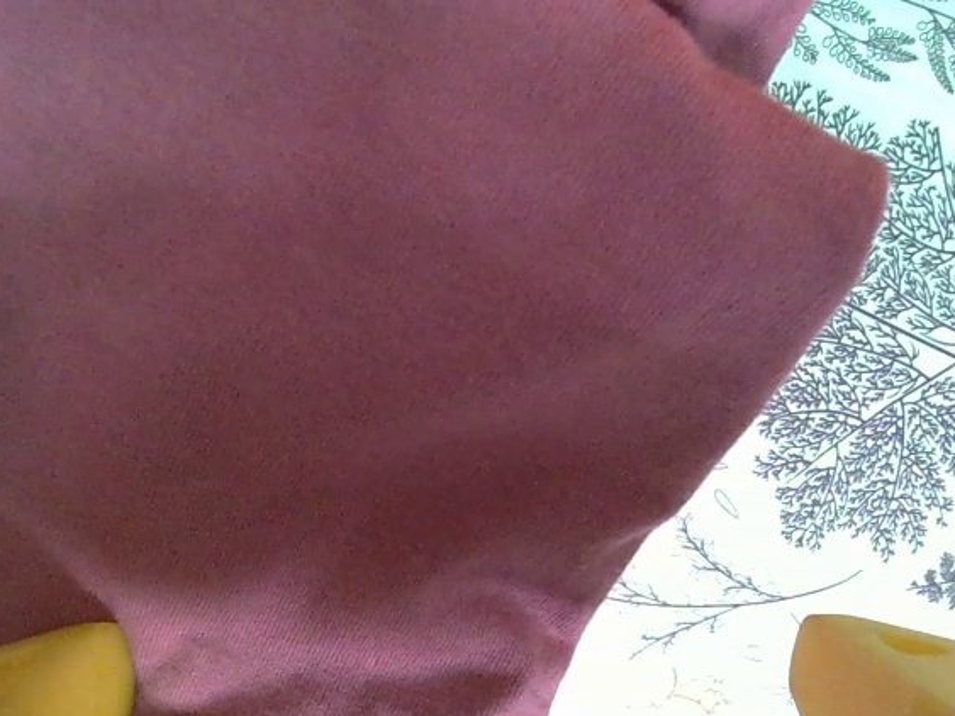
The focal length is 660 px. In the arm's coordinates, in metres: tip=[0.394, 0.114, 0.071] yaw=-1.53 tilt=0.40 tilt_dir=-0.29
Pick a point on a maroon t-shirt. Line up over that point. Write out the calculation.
Maroon t-shirt: at (341, 340)
Where the gripper would land: (442, 595)
Error right in the picture ~ -0.016 m
Error up in the picture ~ 0.045 m
Picture right, in the arm's axes = (cos(yaw), sin(yaw)) = (cos(-1.53), sin(-1.53)) = (0.041, -0.999)
Picture up, in the arm's axes = (-sin(yaw), cos(yaw)) = (0.999, 0.041)
Move = error right * picture right + error up * picture up = -0.016 * (0.041, -0.999) + 0.045 * (0.999, 0.041) = (0.044, 0.018) m
Target = tip + move = (0.394, 0.114) + (0.044, 0.018) = (0.438, 0.132) m
Length of the move = sqrt(0.044**2 + 0.018**2) = 0.048 m
Lined up before the move (within 0.02 m)? 0.048 >= 0.02, so no
